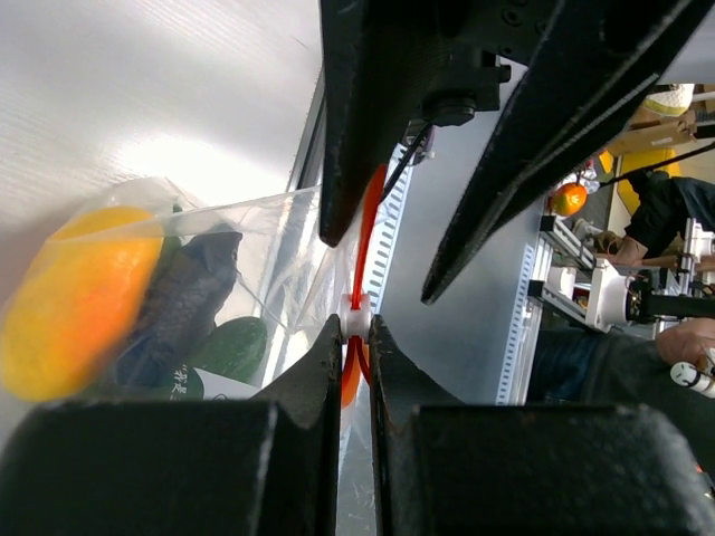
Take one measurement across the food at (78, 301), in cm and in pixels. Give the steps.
Actual span ≈ 12.9 cm
Edges: (23, 397), (132, 208)
Span in the image = sqrt((132 - 23)^2 + (397 - 208)^2) = 218 px
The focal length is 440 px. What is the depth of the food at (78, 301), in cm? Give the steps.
Depth = focal length * actual span / span in the image = 440 * 12.9 / 218 = 26.0 cm
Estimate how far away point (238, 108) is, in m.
0.35
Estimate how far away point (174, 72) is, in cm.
31.2
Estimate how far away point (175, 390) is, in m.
0.33
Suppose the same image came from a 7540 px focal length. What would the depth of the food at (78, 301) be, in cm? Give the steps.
Depth = focal length * actual span / span in the image = 7540 * 12.9 / 218 = 446.2 cm
